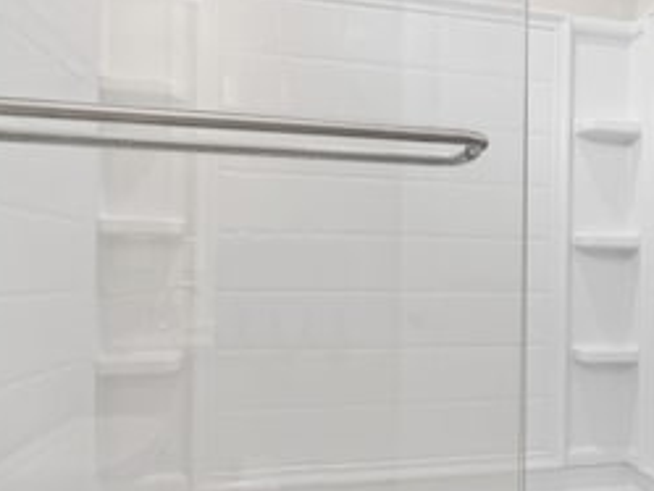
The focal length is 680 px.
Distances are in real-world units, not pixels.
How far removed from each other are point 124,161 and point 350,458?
497 millimetres

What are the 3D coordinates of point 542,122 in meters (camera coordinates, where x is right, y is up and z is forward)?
(0.57, 0.32, 1.72)

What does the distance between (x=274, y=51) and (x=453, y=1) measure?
10.4 inches

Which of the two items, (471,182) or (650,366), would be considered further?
(650,366)

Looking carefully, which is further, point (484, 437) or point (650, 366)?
point (650, 366)

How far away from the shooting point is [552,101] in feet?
5.65

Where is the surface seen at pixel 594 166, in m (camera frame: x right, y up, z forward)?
(0.73, 0.21, 1.75)

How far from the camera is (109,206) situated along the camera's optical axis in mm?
967

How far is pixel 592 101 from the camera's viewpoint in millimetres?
1759

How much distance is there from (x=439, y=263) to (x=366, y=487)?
0.33 m

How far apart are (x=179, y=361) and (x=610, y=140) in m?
1.32

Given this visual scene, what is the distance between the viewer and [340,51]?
955 mm

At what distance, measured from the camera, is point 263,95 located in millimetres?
955

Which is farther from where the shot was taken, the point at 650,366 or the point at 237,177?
the point at 650,366

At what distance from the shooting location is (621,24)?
69.7 inches

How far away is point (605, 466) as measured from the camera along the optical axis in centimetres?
170

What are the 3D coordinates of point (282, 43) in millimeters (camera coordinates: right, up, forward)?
(-49, 270, 956)

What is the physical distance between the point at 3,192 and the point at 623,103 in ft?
4.94

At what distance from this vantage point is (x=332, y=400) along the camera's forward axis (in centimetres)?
94

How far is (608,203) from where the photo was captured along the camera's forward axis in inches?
68.7

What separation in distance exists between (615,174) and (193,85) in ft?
4.08
